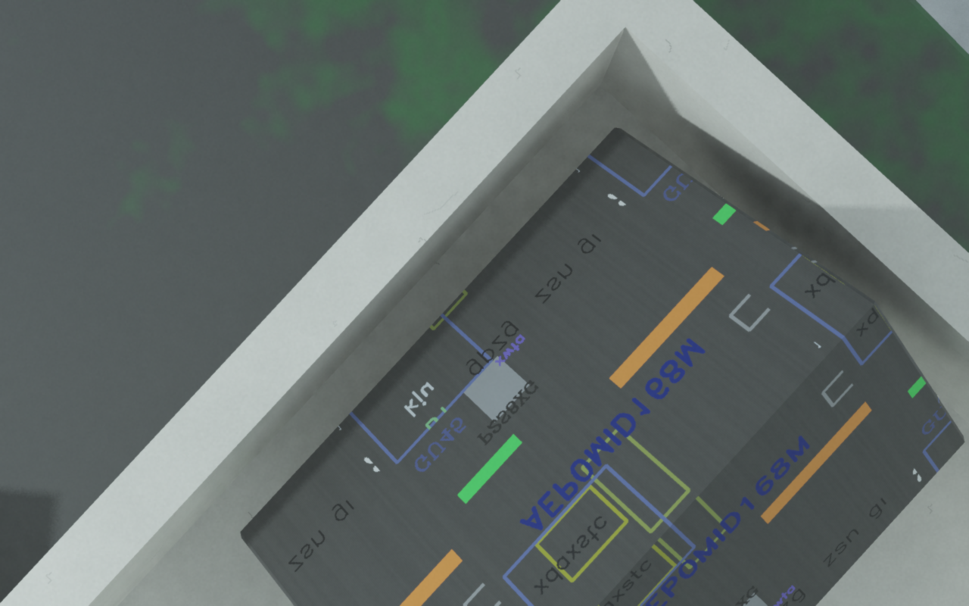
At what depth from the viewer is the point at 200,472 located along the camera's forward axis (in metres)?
0.34

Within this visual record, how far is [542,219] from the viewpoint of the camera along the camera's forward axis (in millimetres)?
366

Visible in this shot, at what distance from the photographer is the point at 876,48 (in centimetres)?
42.0

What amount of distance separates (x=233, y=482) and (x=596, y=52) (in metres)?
0.15

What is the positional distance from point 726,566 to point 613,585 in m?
0.03

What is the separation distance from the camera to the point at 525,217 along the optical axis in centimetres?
41.5

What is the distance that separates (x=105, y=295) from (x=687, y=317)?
0.522 ft

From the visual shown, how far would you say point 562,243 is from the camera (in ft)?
1.18

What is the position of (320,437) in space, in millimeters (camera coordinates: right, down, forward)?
(-41, 33, 413)

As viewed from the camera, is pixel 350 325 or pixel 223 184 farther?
pixel 223 184

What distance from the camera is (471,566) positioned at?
1.084 feet

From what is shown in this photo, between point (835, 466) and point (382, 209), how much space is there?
0.11m

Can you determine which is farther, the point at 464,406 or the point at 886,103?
the point at 886,103

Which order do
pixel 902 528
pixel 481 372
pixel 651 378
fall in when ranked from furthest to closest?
pixel 902 528 > pixel 481 372 > pixel 651 378

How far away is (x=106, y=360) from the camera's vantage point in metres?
0.42

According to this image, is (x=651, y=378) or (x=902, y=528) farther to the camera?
(x=902, y=528)

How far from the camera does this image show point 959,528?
0.41m

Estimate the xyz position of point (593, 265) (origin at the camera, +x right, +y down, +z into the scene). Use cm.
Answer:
(2.3, -0.8, 35.3)

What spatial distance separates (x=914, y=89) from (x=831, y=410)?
5.05 inches

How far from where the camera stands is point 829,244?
1.203 feet

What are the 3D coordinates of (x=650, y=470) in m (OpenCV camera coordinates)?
(0.032, 0.032, 0.320)

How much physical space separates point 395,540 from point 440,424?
27mm

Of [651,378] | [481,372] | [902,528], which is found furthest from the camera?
[902,528]
